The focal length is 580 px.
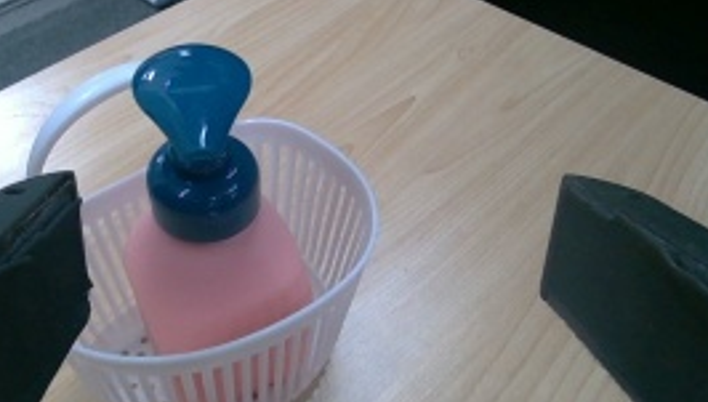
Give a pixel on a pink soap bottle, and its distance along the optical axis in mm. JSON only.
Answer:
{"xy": [214, 280], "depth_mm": 192}

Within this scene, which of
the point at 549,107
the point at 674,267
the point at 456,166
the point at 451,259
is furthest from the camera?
the point at 549,107

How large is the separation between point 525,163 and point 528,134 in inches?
1.18

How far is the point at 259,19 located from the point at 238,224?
0.332 metres

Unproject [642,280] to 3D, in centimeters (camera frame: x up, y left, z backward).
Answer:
(-1.1, -4.0, -8.6)

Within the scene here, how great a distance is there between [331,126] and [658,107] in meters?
0.238

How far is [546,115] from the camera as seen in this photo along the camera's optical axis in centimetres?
42.9

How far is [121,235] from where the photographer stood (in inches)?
9.53

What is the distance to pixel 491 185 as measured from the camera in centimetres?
37.9

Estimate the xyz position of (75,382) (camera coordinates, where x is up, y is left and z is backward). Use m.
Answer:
(-0.088, 0.135, -0.263)

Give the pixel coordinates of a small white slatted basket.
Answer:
(320, 294)

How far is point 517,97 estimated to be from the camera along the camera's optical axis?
0.439 metres

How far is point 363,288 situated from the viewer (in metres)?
0.317

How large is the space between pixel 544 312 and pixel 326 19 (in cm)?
29.3

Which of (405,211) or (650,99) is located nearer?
(405,211)

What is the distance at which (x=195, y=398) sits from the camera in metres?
0.205

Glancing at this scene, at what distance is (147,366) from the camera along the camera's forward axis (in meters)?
0.180

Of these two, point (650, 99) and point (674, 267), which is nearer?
point (674, 267)

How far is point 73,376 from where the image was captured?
0.264 m
